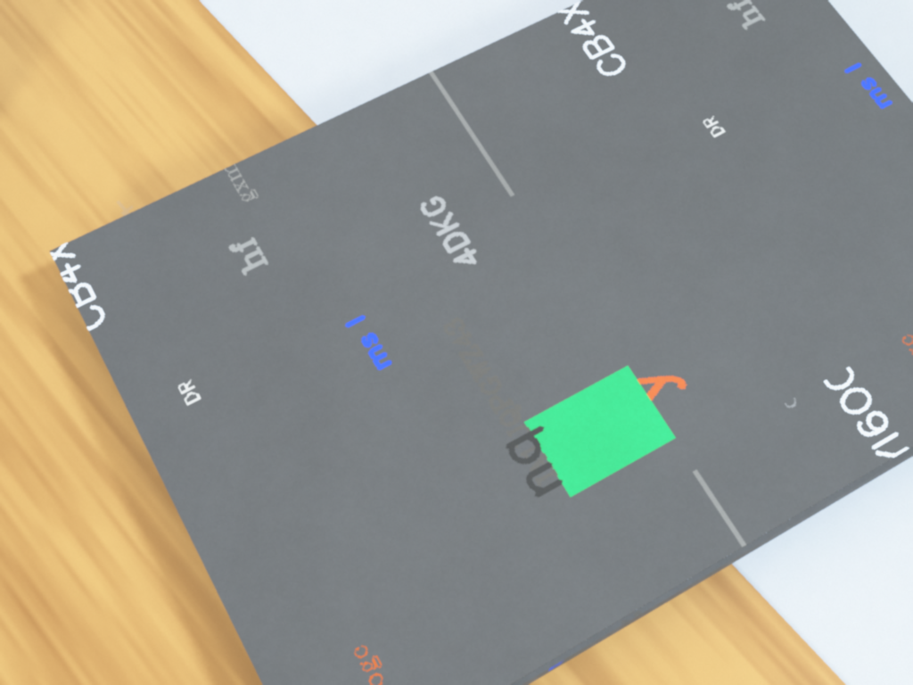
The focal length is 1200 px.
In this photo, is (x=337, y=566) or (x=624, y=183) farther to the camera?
(x=624, y=183)

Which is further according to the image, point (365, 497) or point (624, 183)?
point (624, 183)

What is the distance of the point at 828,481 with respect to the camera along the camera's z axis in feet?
0.74

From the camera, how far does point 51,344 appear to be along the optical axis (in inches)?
9.69

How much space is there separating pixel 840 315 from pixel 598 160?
0.06 m

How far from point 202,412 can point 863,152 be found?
14.6cm

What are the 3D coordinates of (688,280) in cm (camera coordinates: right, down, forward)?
(4.7, -1.2, 24.2)

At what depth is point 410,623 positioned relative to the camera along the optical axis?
21.6 centimetres

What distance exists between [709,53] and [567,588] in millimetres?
121

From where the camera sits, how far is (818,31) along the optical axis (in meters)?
0.27

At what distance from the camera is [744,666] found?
223 mm

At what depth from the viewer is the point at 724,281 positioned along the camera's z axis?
0.24 m

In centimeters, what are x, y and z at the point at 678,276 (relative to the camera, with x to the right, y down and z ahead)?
(4.5, -1.3, 24.2)

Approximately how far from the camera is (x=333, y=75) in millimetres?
272

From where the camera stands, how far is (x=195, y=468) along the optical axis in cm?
22.6

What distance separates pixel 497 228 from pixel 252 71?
0.07 meters

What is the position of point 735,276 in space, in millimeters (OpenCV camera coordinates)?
(56, -13, 242)

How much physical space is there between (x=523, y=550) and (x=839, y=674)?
0.207ft

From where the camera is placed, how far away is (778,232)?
0.808ft

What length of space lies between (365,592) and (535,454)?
41 mm
